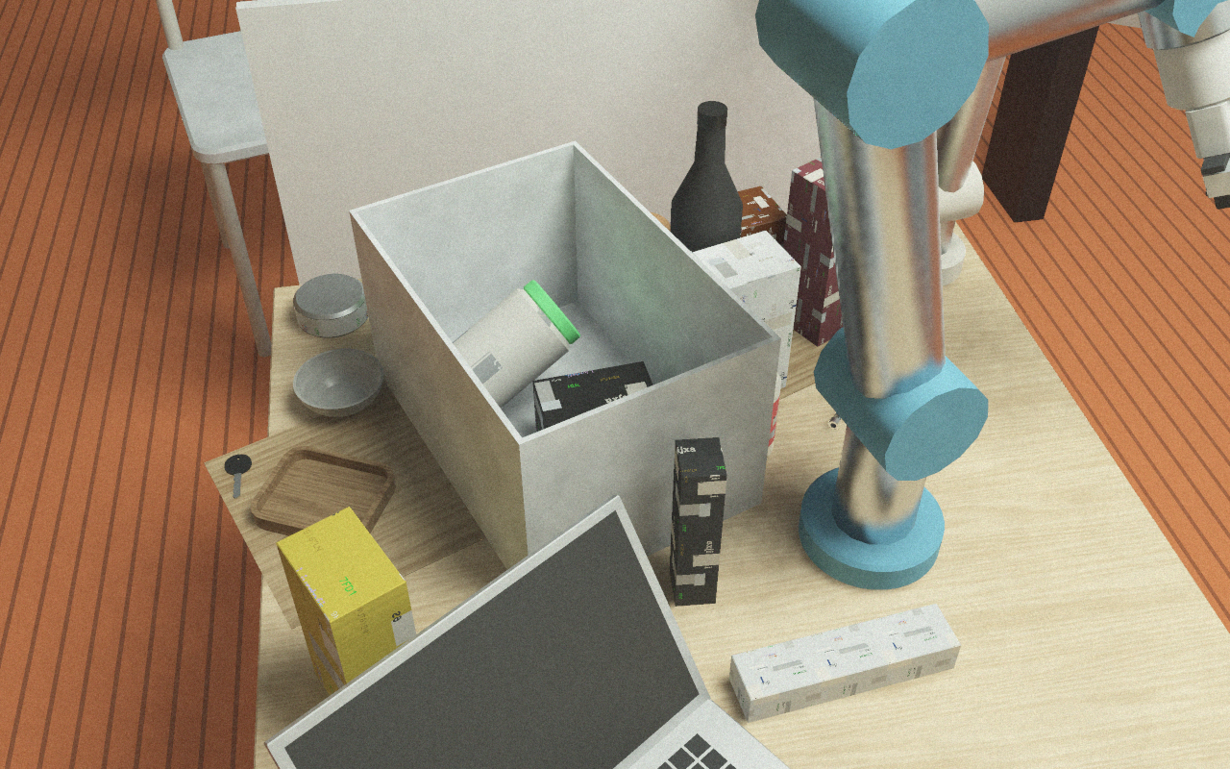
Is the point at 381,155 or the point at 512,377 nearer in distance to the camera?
the point at 512,377

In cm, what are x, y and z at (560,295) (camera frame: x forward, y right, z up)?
(143.3, -6.4, 10.6)

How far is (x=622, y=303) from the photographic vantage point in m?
1.34

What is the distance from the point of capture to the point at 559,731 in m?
0.95

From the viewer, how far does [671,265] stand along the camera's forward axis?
119.9cm

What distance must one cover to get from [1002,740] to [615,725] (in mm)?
332

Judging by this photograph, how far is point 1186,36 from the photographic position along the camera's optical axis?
99.6 cm

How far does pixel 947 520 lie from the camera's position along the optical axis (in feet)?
3.95

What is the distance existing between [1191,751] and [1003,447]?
0.36 meters

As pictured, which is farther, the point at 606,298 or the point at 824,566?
the point at 606,298

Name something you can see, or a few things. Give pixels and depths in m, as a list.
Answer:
- tray [321, 490]: 1.229 m
- bowl [338, 382]: 1.345 m

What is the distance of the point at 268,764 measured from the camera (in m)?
1.01

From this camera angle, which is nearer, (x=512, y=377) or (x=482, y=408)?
(x=482, y=408)

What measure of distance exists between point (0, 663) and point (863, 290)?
1513mm

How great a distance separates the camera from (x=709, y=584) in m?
1.11

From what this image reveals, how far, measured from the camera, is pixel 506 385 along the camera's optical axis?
4.011 feet

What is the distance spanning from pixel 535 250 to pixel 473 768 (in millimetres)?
637

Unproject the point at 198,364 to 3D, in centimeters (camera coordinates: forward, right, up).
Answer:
(230.6, -79.6, 3.8)
